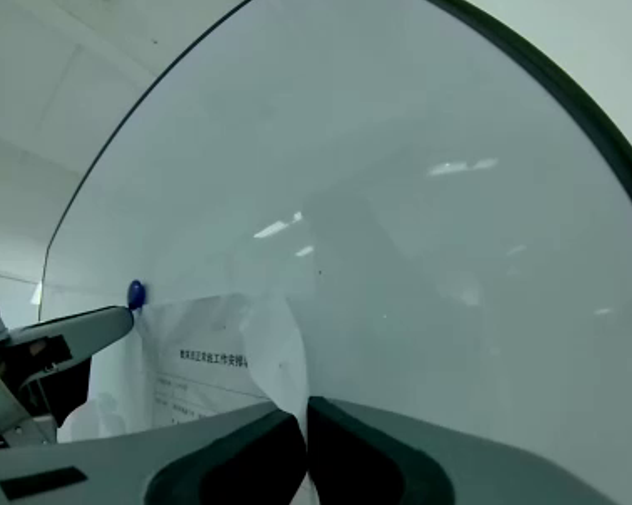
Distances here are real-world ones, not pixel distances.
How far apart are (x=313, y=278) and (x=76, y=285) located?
0.467 m

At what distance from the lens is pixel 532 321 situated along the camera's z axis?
0.247 ft

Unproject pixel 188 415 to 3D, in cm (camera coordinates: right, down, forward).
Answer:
(-8.6, 10.9, 13.9)

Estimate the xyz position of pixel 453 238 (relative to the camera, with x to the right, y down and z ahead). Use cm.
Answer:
(5.7, -0.7, 9.9)

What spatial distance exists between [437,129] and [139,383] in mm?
279

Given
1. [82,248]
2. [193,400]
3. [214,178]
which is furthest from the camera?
[82,248]

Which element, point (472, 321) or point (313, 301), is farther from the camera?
point (313, 301)

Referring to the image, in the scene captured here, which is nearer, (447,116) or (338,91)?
(447,116)

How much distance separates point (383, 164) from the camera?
125 mm

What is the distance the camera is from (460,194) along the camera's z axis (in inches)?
4.04

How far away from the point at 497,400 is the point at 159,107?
492 mm

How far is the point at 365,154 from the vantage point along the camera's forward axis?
0.132 metres

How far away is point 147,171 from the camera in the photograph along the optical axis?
10.67 inches

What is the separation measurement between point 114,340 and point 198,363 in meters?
0.087

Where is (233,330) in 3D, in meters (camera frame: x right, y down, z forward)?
(-0.049, 0.045, 0.139)

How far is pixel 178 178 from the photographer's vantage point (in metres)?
0.223

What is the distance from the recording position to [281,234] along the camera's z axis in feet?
0.463

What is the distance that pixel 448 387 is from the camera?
0.082 meters

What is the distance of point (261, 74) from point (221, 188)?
0.402ft

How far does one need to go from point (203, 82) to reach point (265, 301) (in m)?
0.301

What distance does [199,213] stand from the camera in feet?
0.613

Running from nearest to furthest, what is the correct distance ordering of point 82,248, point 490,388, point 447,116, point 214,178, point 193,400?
point 490,388 → point 447,116 → point 193,400 → point 214,178 → point 82,248

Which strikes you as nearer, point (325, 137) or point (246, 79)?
point (325, 137)
